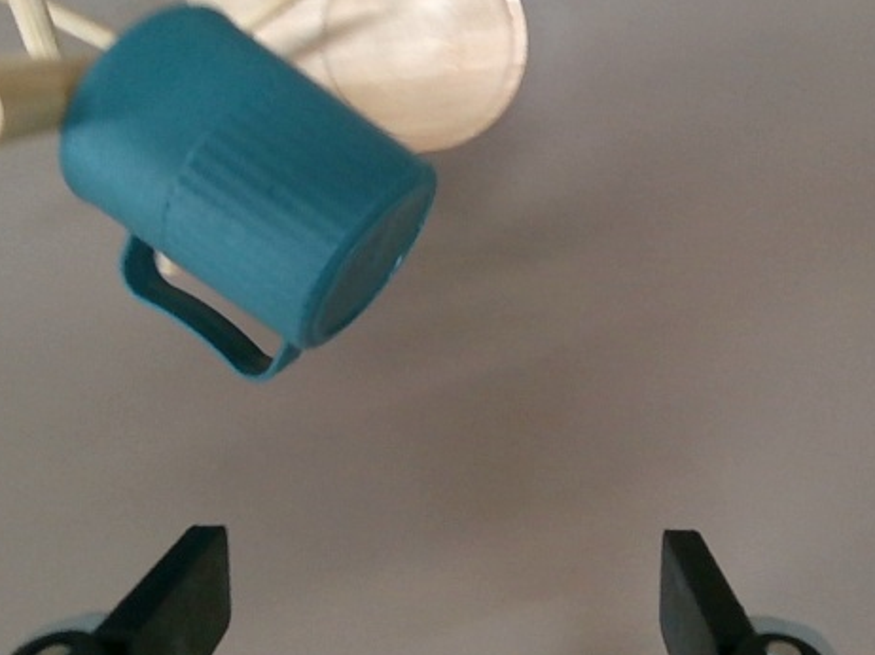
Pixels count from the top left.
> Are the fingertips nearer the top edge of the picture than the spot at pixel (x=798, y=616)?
Yes.
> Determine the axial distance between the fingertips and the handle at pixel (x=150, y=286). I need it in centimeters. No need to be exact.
~11 cm.
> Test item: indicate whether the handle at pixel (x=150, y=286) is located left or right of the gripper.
Left.
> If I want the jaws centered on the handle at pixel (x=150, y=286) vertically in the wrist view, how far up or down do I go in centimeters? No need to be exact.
Up 4 cm.
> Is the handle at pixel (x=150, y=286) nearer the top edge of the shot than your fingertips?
Yes.
